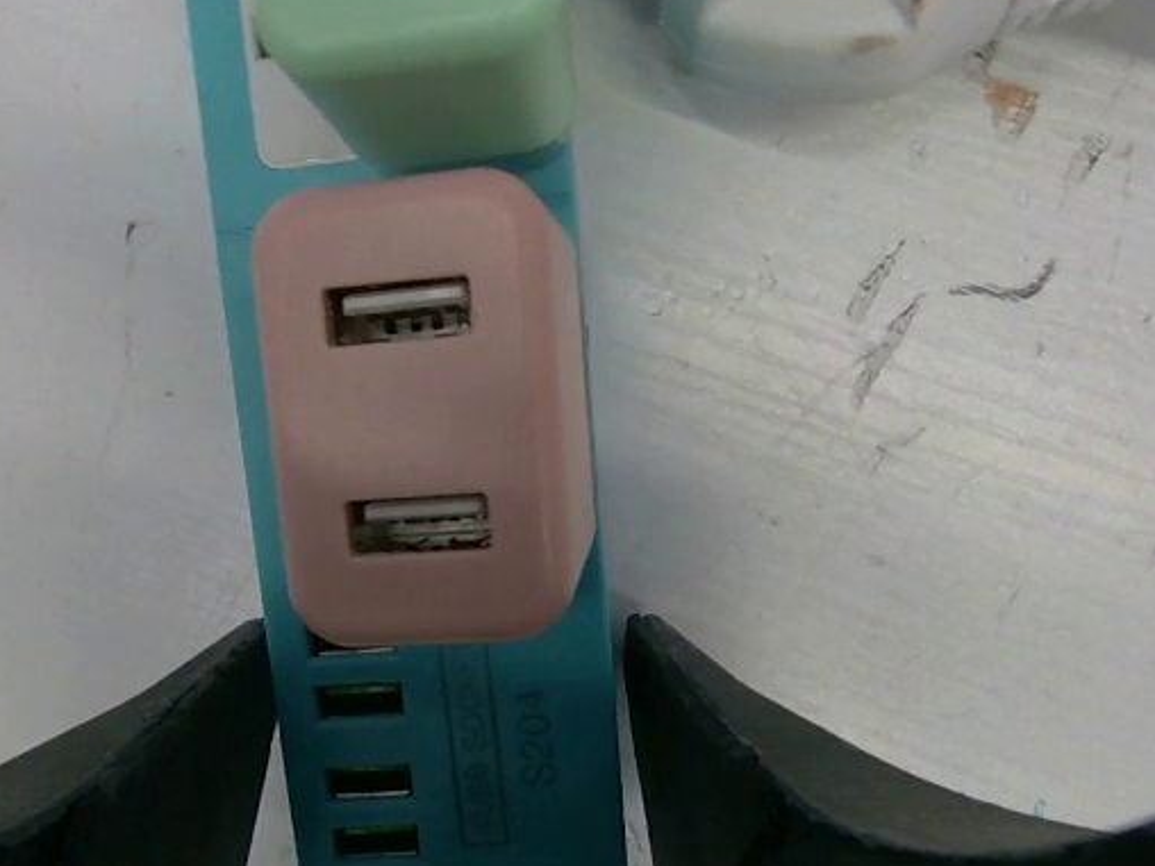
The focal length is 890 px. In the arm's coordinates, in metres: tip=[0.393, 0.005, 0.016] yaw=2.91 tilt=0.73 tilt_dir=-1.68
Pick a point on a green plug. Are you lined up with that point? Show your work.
Green plug: pixel (421, 37)
Spot straight below the gripper: (454, 633)
Offset right in the picture ≈ 0.007 m (as if seen from straight overhead; perspective puts the point's pixel left of the landing spot)
Offset up in the picture ≈ 0.071 m
Picture right, in the arm's axes = (cos(yaw), sin(yaw)) = (cos(2.91), sin(2.91)) = (-0.973, 0.230)
Picture up, in the arm's axes = (-sin(yaw), cos(yaw)) = (-0.230, -0.973)
Move = offset right × picture right + offset up × picture up = 0.007 × (-0.973, 0.230) + 0.071 × (-0.230, -0.973) = (-0.023, -0.067) m
Target = tip + move = (0.393, 0.005) + (-0.023, -0.067) = (0.370, -0.062) m
Length of the move = √((-0.023)² + (-0.067)²) = 0.071 m
Lined up (within 0.02 m)? 0.071 ≥ 0.02, so no
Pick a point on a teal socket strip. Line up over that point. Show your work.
Teal socket strip: pixel (444, 821)
Spot straight below the gripper: (454, 633)
Offset right in the picture ≈ 0.003 m
Offset up in the picture ≈ -0.020 m
Picture right, in the arm's axes = (cos(yaw), sin(yaw)) = (cos(2.91), sin(2.91)) = (-0.973, 0.230)
Picture up, in the arm's axes = (-sin(yaw), cos(yaw)) = (-0.230, -0.973)
Move = offset right × picture right + offset up × picture up = 0.003 × (-0.973, 0.230) + (-0.020) × (-0.230, -0.973) = (0.002, 0.020) m
Target = tip + move = (0.393, 0.005) + (0.002, 0.020) = (0.395, 0.025) m
Length of the move = √(0.002² + 0.020²) = 0.02010 m
Lined up already (within 0.02 m)? 0.02010 ≥ 0.02, so no
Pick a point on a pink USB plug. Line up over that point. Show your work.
Pink USB plug: pixel (426, 412)
Spot straight below the gripper: (454, 633)
Offset right in the picture ≈ 0.005 m (as if seen from straight overhead; perspective puts the point's pixel left of the landing spot)
Offset up in the picture ≈ 0.038 m
Picture right, in the arm's axes = (cos(yaw), sin(yaw)) = (cos(2.91), sin(2.91)) = (-0.973, 0.230)
Picture up, in the arm's axes = (-sin(yaw), cos(yaw)) = (-0.230, -0.973)
Move = offset right × picture right + offset up × picture up = 0.005 × (-0.973, 0.230) + 0.038 × (-0.230, -0.973) = (-0.014, -0.036) m
Target = tip + move = (0.393, 0.005) + (-0.014, -0.036) = (0.379, -0.031) m
Length of the move = √((-0.014)² + (-0.036)²) = 0.039 m
Lined up already (within 0.02 m)? 0.039 ≥ 0.02, so no
